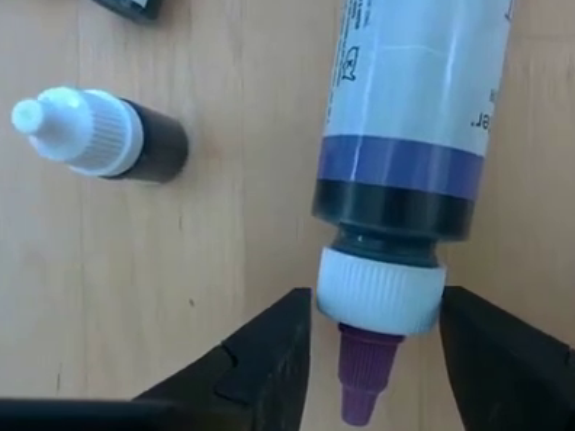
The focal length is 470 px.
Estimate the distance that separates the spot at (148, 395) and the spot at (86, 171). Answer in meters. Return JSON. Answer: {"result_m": 0.054}
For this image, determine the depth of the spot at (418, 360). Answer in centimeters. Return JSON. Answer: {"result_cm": 11.6}
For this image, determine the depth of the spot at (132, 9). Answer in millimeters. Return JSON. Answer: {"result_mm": 117}
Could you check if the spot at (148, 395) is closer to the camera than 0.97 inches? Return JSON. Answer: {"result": false}
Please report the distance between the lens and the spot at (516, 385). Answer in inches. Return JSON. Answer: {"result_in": 2.6}
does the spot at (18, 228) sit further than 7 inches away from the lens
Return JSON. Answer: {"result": false}
